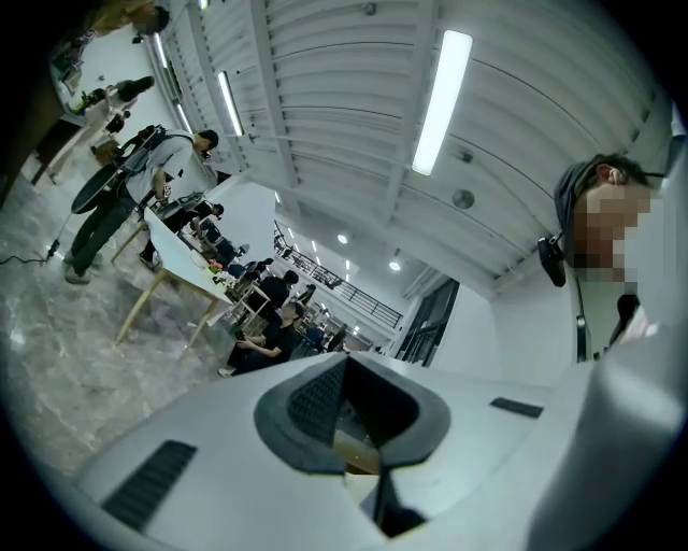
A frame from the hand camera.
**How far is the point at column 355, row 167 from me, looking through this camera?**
1.60 m

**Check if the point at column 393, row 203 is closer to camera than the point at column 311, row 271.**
yes

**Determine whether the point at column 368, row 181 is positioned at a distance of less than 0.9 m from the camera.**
no

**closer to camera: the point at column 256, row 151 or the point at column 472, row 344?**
the point at column 472, row 344

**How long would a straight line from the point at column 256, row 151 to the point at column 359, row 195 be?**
1.93 m

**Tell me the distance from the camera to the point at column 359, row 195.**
1.89 m

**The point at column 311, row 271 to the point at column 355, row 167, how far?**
3.87 m

